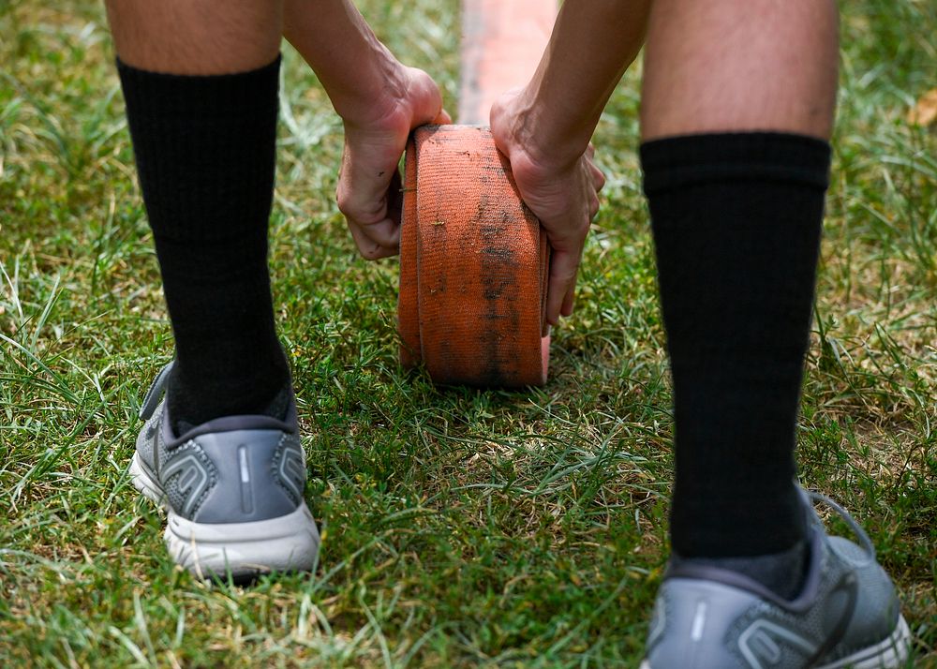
From the image, estimate how long the ribbed sock cuff at (734, 160) really is. Measure in cm.
9.9 centimeters

Could you tell me whether the gray sneaker at (776, 624) would fit into a gap 5 centimeters wide?
No

Judging from the image, how far is the ribbed sock cuff at (734, 160) from the tall black sock at (735, 328) in cm?
8.8 centimeters

